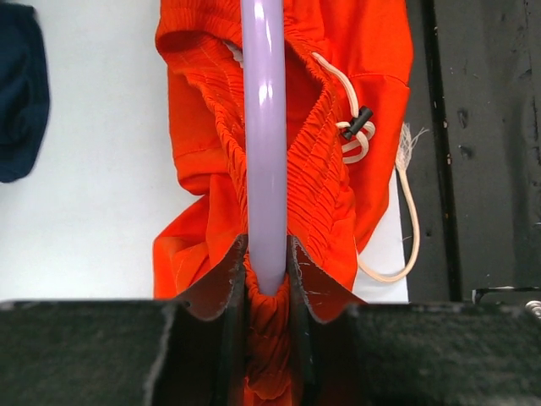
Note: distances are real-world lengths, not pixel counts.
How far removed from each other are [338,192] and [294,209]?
0.057 metres

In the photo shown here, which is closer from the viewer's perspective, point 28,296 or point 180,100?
point 180,100

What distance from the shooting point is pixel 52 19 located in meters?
0.401

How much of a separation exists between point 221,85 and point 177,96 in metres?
0.054

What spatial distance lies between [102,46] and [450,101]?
1.221ft

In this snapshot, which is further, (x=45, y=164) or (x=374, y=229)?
(x=45, y=164)

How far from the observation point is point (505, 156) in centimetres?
25.0

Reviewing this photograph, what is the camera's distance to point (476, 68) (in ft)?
0.838

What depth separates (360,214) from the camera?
261 mm

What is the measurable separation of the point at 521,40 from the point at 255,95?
258mm

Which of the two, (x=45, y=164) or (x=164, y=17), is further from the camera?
(x=45, y=164)

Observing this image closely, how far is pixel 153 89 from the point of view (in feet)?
1.168

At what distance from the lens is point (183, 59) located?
0.259 meters

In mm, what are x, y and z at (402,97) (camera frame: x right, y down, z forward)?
(97, -81, 245)

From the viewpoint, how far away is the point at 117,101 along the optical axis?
1.221ft

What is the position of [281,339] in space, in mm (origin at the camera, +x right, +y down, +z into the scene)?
(3, 44, 107)

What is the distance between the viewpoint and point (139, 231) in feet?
1.199
